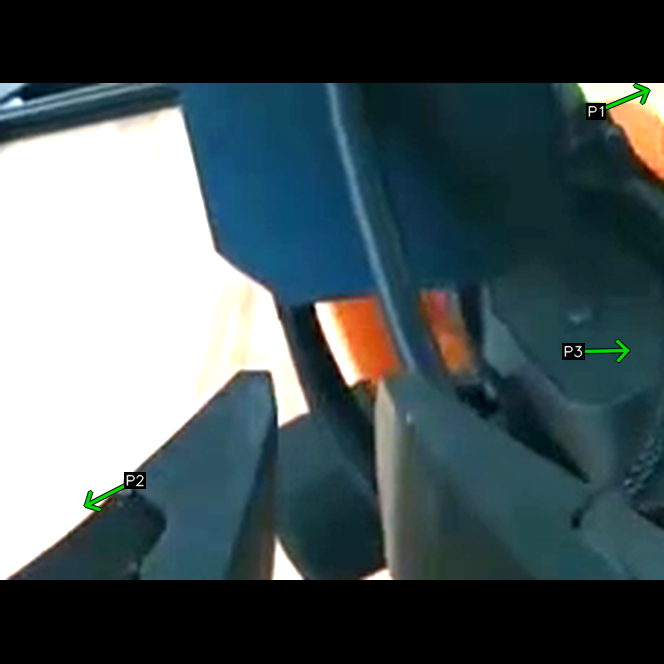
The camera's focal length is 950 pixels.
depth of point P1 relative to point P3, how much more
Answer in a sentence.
Point P1 is more remote from the camera than point P3 by 332 millimetres.
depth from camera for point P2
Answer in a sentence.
Looking through the camera, point P2 is about 408 millimetres away.
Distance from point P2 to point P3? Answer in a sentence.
The Euclidean distance from point P3 to point P2 measures 286 millimetres.
